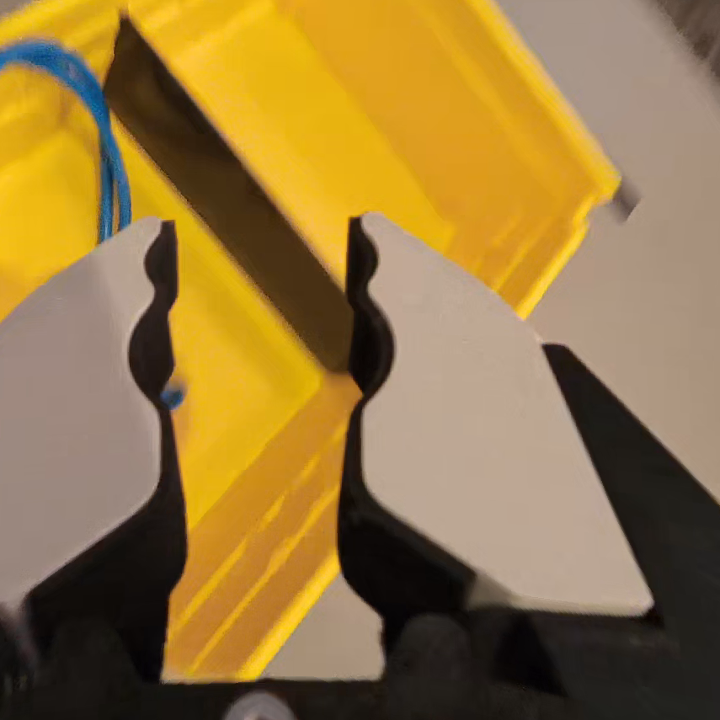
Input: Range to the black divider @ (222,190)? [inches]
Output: Roughly 11.6 inches
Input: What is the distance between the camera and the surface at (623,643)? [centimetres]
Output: Roughly 6.8 centimetres
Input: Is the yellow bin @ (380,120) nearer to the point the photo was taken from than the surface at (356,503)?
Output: No
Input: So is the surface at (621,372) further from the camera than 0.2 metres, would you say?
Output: Yes
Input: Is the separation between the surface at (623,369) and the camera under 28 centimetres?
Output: No
